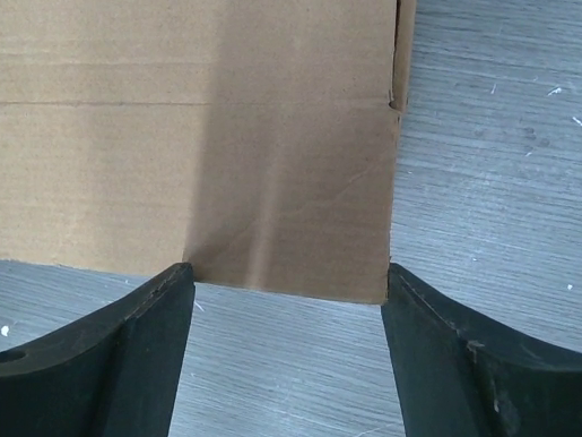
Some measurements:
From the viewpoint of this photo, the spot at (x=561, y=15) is 18.6 centimeters away.
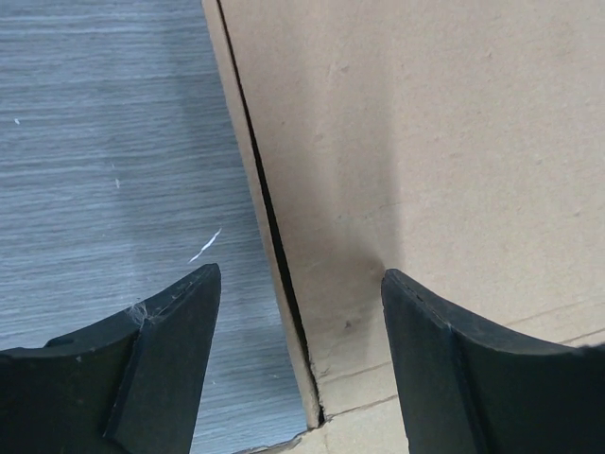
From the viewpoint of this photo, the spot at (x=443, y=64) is 14.7 centimeters away.
